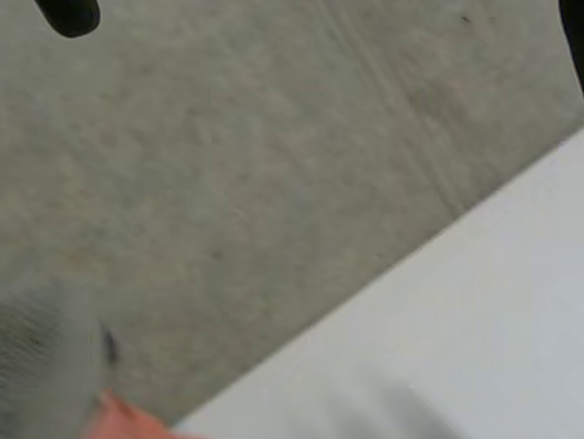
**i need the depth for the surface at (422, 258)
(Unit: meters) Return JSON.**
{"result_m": 0.540}

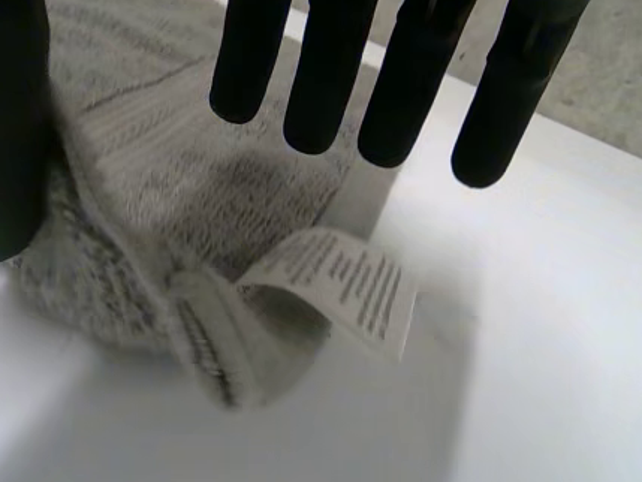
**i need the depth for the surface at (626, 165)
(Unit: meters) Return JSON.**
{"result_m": 0.492}

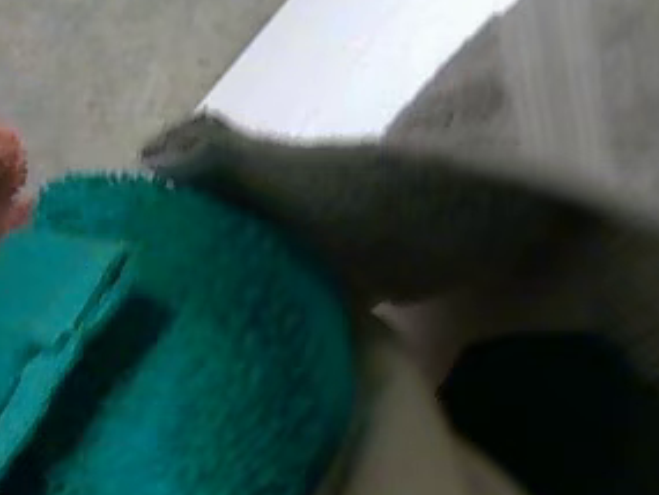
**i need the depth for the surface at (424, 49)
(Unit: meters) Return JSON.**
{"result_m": 0.461}

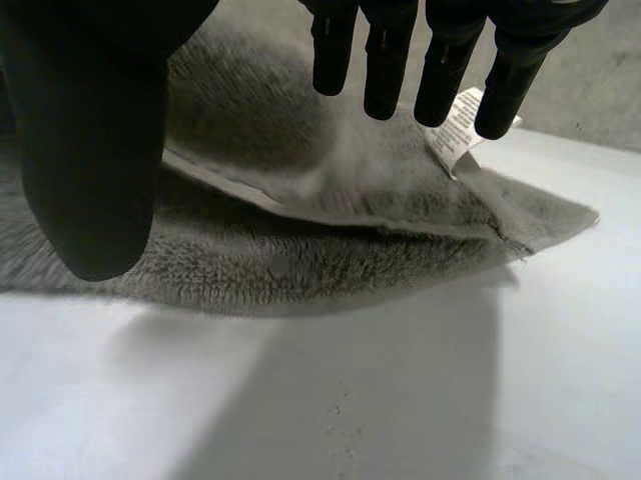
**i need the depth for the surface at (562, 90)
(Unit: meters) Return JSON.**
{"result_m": 0.523}

